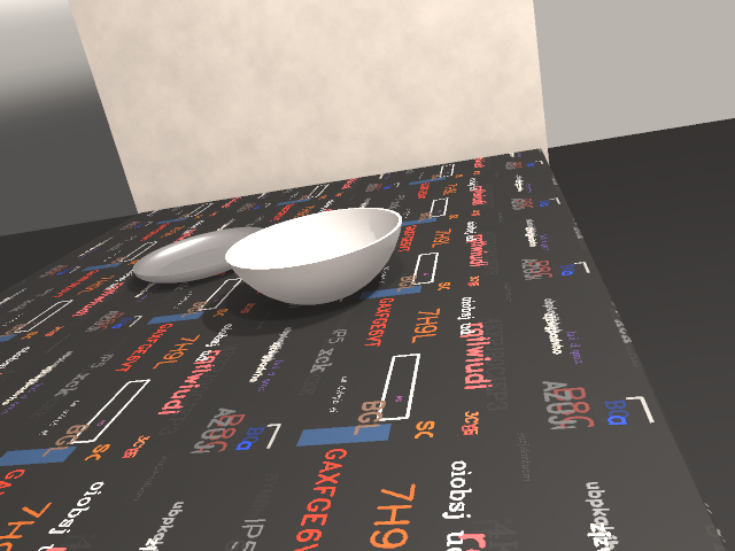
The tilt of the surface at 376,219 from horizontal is 67 degrees.
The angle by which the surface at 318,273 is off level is 66 degrees.
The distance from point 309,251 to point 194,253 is 225 millimeters.
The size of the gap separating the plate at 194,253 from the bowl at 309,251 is 66 millimeters.
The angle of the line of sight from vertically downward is 70 degrees.
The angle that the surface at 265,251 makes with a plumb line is 30 degrees.
